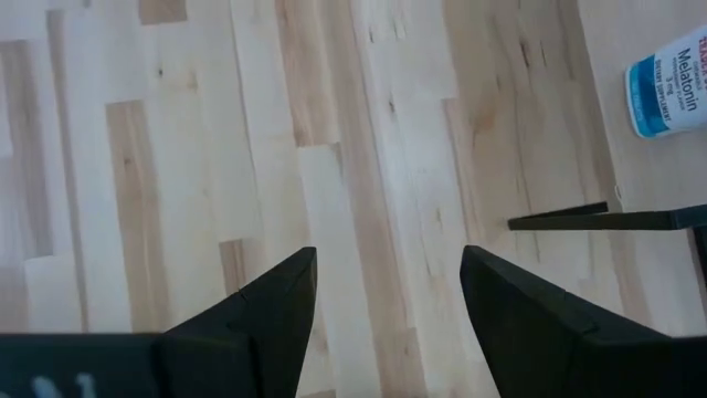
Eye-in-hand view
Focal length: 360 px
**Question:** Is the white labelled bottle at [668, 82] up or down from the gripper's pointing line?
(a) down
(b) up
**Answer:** b

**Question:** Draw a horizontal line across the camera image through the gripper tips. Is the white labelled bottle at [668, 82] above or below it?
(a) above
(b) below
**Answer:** a

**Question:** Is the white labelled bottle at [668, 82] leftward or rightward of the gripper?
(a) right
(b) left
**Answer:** a

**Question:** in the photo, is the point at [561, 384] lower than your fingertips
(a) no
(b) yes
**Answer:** b

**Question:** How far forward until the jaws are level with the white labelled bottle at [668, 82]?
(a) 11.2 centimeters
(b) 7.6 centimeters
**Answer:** a

